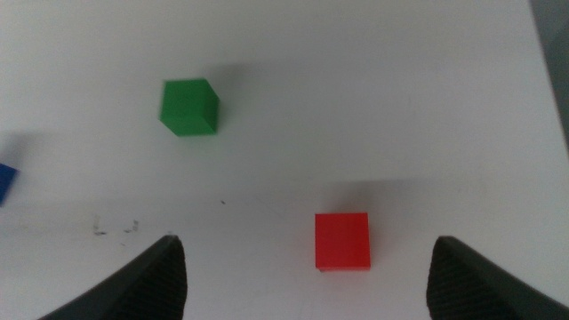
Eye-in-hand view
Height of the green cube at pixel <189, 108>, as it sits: 45 mm
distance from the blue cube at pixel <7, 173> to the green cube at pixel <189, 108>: 249 mm
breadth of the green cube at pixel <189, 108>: 65 mm
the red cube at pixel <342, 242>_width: 48 mm
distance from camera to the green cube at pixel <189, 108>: 447 mm
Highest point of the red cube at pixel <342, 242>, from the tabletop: 54 mm
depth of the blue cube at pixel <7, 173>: 493 mm
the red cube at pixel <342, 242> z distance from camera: 368 mm
